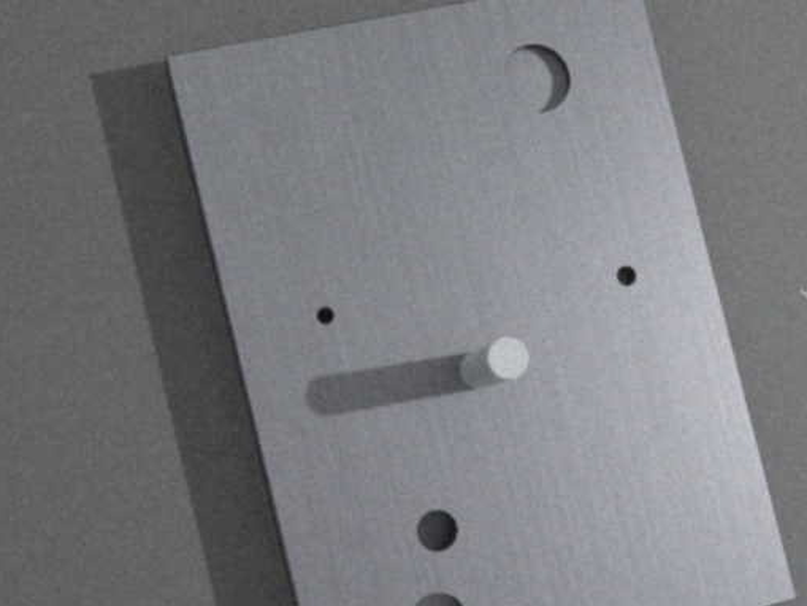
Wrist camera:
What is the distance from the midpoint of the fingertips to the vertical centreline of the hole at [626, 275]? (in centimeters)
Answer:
10.3 cm
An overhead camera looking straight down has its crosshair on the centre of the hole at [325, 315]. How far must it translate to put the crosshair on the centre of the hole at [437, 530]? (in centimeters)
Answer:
5.5 cm
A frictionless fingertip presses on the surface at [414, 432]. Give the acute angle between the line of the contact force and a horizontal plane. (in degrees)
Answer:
90°
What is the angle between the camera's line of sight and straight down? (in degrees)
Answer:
13°
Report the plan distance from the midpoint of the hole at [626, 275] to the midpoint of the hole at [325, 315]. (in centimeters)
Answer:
7.3 cm
